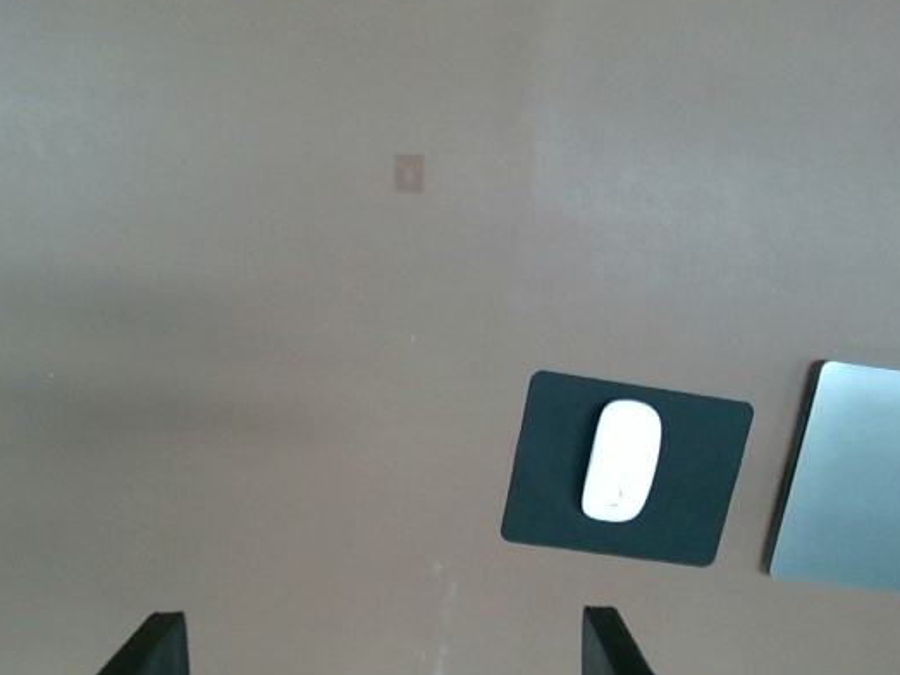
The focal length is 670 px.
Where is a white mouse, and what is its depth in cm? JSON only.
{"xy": [628, 426], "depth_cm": 58.4}
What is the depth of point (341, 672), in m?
0.63
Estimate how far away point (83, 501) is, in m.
0.59
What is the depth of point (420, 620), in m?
0.62
